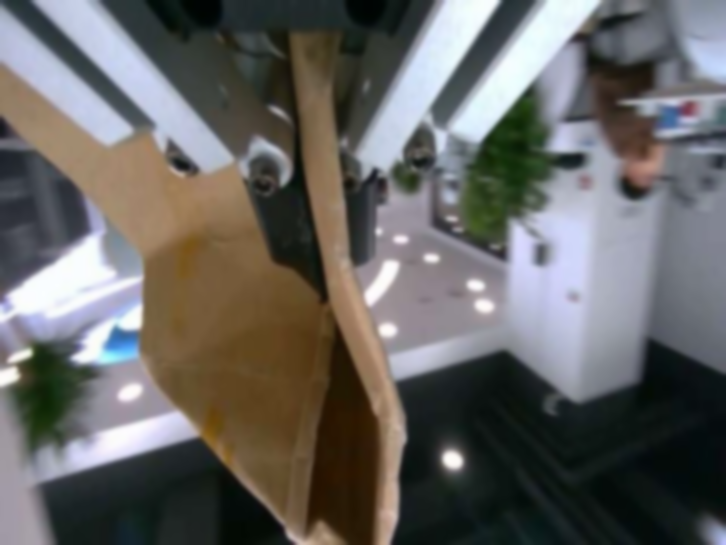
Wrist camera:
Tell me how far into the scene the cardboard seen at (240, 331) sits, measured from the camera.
The distance between the lens and the cardboard seen at (240, 331) is 0.19 meters.

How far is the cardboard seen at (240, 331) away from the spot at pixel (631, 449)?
The distance from the cardboard seen at (240, 331) to the spot at pixel (631, 449) is 5.32 meters.

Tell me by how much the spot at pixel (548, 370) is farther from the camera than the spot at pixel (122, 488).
From the viewpoint, the spot at pixel (548, 370) is farther than the spot at pixel (122, 488) by approximately 0.64 meters.

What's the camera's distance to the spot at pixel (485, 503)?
Looking through the camera, the spot at pixel (485, 503) is about 4.11 meters away.

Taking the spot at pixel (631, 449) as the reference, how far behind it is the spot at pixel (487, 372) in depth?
From the camera, the spot at pixel (487, 372) is more distant than the spot at pixel (631, 449) by 1.02 meters.

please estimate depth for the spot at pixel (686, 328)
The spot at pixel (686, 328) is at a depth of 4.47 meters.

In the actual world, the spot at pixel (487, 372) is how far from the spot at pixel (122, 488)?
Going straight from the spot at pixel (487, 372) to the spot at pixel (122, 488) covers 4.59 meters.

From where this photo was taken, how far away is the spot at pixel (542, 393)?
The camera is separated from the spot at pixel (542, 393) by 4.67 meters.

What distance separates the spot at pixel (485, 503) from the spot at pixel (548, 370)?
Straight-line distance, the spot at pixel (485, 503) to the spot at pixel (548, 370): 1.47 meters.

